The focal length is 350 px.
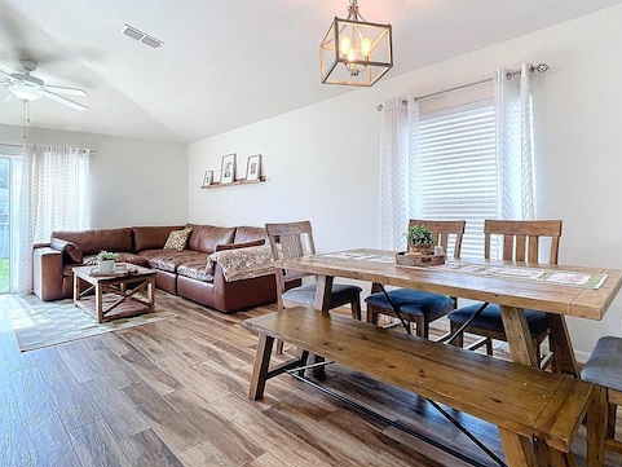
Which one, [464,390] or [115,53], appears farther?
[115,53]

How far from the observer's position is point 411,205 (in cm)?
320

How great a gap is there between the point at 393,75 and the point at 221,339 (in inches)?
116

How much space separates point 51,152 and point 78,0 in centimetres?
301

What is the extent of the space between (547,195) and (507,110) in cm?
72

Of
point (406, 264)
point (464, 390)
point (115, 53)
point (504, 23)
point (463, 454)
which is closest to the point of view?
point (464, 390)

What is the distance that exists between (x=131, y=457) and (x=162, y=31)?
3418 mm

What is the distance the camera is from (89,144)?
19.4ft

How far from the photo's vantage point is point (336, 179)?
399 cm

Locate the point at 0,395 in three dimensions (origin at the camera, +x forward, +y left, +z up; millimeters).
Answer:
(2479, 1873, -971)

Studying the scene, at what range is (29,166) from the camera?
5.27 meters

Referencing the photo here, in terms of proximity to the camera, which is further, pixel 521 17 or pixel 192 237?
pixel 192 237

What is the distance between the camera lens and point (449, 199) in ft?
9.91

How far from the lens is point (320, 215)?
13.9 ft

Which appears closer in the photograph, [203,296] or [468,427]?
[468,427]

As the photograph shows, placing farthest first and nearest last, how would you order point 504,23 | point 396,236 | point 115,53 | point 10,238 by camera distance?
point 10,238, point 115,53, point 396,236, point 504,23

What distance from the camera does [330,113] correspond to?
4005mm

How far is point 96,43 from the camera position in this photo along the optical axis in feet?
12.5

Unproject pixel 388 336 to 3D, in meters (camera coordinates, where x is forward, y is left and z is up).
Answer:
(1.88, -0.43, -0.54)

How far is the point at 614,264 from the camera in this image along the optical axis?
214 centimetres

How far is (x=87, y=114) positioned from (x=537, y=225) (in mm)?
5955

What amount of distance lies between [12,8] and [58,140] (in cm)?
265

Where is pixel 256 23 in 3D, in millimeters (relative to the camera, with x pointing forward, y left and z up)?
(3042, 467, 1867)
